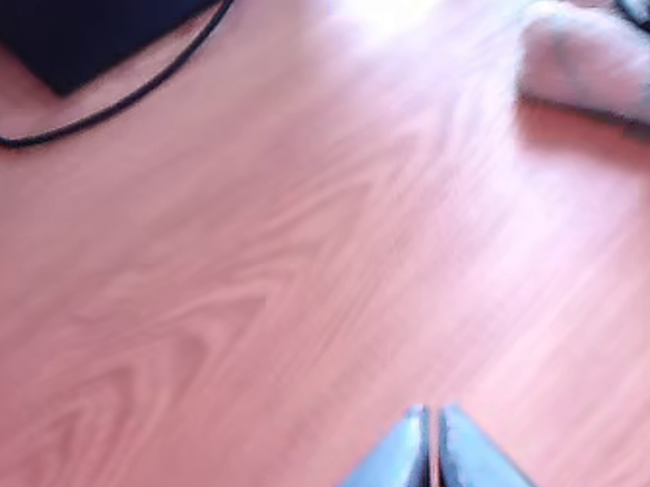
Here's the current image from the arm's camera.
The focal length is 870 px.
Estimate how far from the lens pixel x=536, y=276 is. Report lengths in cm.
Approx. 34.8 cm.

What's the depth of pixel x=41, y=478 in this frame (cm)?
Approx. 33.4 cm.

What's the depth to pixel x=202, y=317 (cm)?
Approx. 36.6 cm.

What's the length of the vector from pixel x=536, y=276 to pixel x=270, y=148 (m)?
Approx. 0.144 m.

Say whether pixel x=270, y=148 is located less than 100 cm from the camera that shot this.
Yes.

